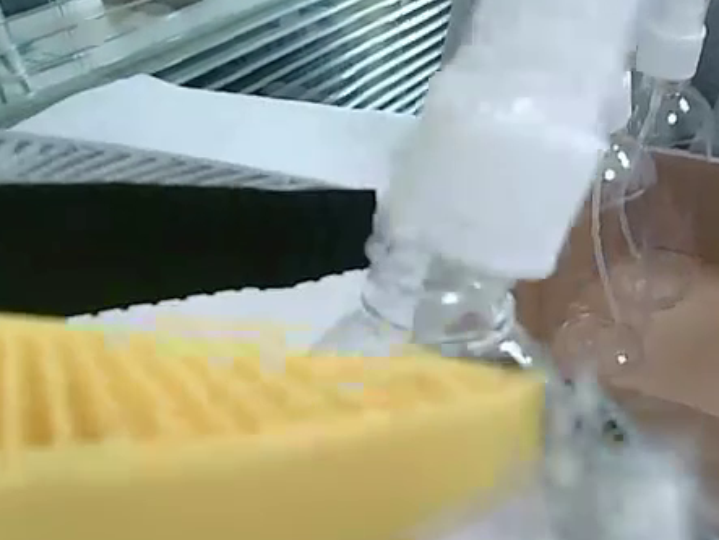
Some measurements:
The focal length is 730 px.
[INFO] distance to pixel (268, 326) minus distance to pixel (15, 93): -18.2 inches
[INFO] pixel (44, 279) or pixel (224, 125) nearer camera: pixel (44, 279)
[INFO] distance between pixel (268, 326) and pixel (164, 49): 28.8 inches
